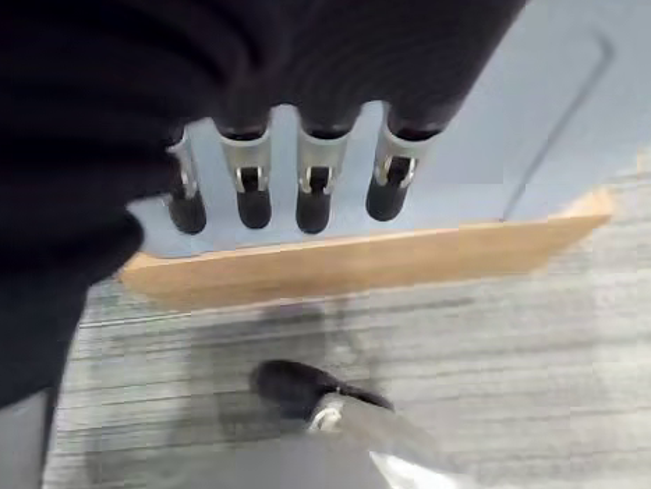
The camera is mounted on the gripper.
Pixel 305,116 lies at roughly 111 millimeters from the camera.
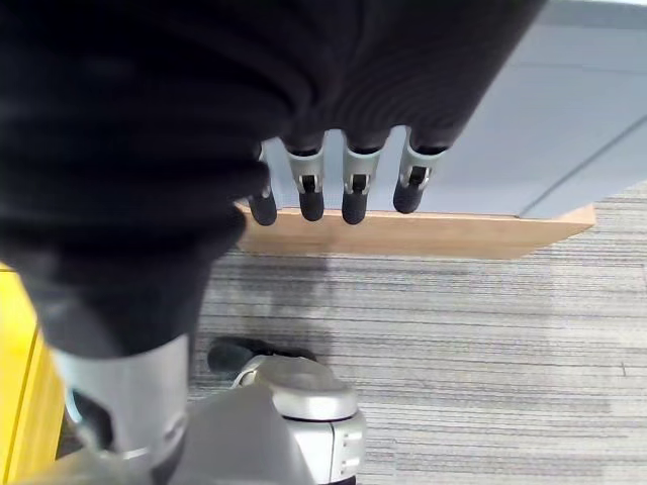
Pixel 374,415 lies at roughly 525 millimeters from the camera.
